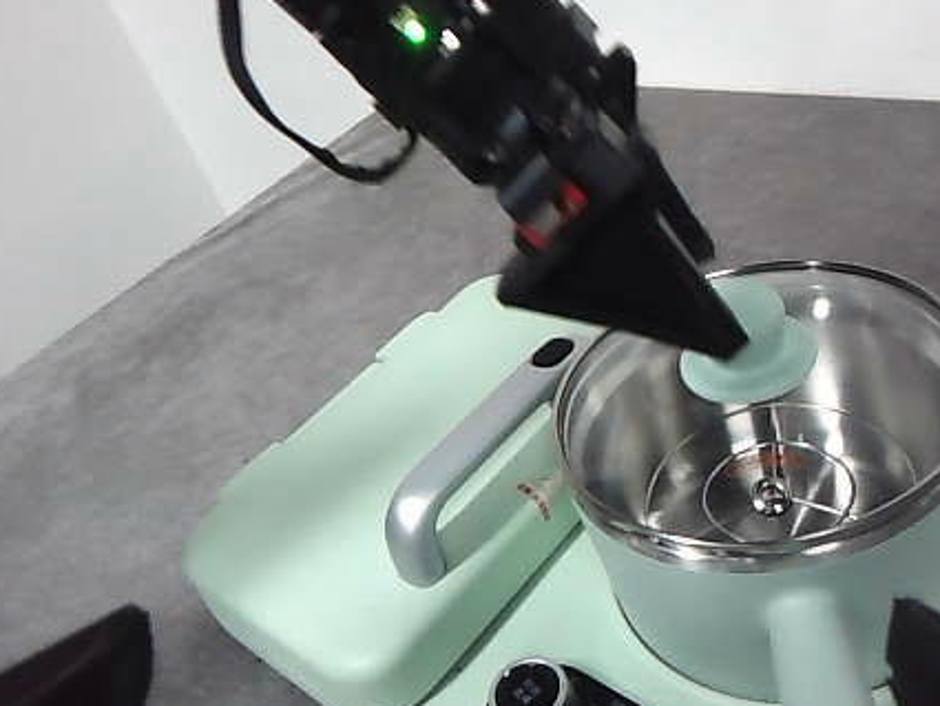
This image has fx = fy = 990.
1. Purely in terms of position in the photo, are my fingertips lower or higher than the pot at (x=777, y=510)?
lower
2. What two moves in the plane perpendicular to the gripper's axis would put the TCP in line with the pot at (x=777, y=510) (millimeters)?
98 millimeters to the right, 106 millimeters down
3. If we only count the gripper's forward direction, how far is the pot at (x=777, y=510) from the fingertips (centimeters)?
about 23.3 centimeters
